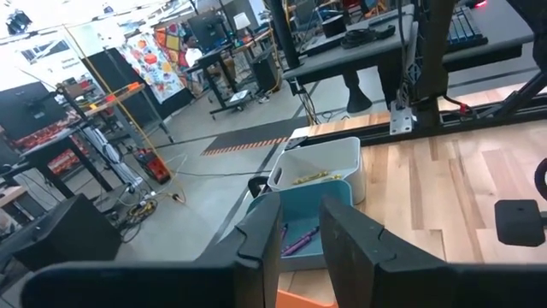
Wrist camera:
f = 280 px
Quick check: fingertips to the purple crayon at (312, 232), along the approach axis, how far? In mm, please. around 347 millimetres
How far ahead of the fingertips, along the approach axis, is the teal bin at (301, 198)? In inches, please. around 15.2 inches
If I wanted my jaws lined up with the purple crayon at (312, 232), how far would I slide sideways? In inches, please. right: 2.3 inches
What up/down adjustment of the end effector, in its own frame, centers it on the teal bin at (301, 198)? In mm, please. down: 206 millimetres
